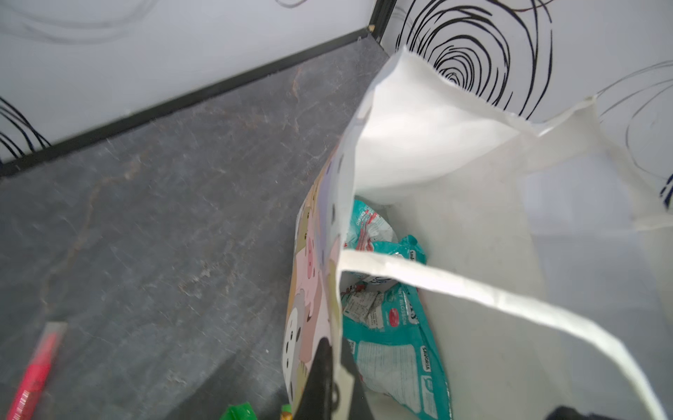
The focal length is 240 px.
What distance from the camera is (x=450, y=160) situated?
15.7 cm

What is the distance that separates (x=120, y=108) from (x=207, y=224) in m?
0.218

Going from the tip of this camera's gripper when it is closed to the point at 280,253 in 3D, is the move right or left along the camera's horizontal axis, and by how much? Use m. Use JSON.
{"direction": "left", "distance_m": 0.076}

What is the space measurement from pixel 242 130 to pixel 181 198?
0.134 m

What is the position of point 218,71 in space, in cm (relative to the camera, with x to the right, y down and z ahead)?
(-19.6, -22.4, 39.8)

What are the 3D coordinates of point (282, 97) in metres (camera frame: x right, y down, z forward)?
(-0.091, -0.188, 0.409)

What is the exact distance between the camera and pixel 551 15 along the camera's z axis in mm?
336

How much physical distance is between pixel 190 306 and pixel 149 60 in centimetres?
31.8

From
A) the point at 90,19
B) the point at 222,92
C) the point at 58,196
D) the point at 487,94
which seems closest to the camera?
the point at 90,19

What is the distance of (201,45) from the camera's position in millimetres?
353

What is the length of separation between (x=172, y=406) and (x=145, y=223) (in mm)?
202

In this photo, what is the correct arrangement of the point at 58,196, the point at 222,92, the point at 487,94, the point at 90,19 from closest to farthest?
the point at 90,19 → the point at 58,196 → the point at 222,92 → the point at 487,94

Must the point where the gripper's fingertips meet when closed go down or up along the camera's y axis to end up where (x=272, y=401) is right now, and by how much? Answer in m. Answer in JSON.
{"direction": "down", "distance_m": 0.157}

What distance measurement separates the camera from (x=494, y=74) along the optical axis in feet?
1.391

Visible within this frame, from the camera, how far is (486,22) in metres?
0.396

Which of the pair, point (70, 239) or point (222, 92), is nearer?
point (70, 239)

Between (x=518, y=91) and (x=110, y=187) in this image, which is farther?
(x=518, y=91)

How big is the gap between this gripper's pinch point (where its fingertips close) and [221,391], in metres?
0.257

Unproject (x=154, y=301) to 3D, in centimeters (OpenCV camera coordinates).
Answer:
(-21.4, 9.9, 28.0)

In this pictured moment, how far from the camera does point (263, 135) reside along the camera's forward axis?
37.9 cm

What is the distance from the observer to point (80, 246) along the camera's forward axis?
280 millimetres

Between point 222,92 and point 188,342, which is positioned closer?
point 188,342

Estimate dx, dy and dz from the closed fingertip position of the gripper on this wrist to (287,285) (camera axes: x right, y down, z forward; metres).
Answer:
(-0.063, 0.042, 0.222)

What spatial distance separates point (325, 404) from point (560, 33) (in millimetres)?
515

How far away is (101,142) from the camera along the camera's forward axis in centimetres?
32.0

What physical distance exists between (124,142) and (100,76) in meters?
0.079

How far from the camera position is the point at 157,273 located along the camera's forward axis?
0.947 feet
